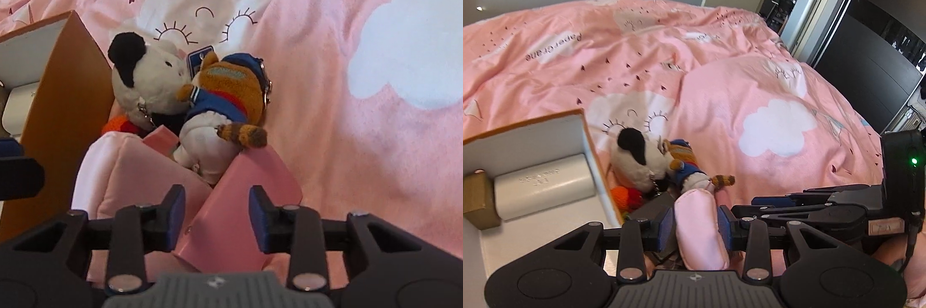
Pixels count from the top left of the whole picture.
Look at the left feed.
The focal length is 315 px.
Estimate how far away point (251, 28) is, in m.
0.34
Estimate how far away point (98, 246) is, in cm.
8.4
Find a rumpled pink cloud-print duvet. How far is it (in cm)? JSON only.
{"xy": [432, 45], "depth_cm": 16.5}
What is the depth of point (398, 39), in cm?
19.1
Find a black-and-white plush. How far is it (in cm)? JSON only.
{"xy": [148, 75], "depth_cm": 25.2}
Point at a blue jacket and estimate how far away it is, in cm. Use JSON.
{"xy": [211, 104], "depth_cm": 23.8}
